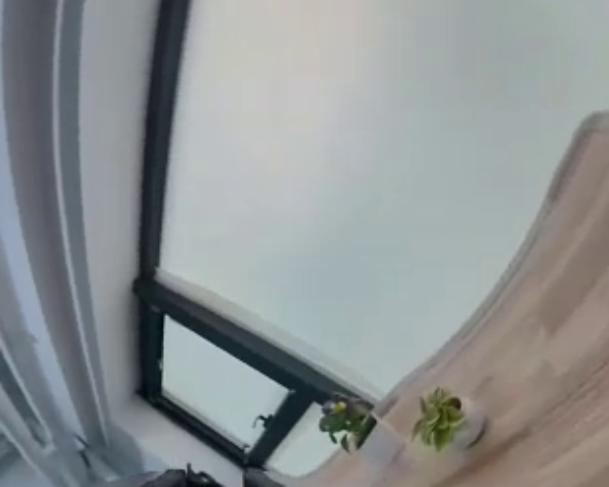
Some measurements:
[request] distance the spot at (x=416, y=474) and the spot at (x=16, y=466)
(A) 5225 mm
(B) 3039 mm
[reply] B
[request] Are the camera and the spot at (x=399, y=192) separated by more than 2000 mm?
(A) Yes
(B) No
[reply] B
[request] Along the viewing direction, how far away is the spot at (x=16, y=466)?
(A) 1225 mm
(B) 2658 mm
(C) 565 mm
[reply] A
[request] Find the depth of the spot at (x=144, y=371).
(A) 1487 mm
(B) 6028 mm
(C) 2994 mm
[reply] A
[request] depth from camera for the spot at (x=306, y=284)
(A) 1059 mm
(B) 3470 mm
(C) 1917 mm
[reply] A
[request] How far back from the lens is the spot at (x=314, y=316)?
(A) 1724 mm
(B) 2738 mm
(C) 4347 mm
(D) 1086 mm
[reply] D
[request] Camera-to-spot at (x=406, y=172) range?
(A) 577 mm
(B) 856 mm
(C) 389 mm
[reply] B
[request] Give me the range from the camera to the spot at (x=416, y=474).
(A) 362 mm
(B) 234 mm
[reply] A
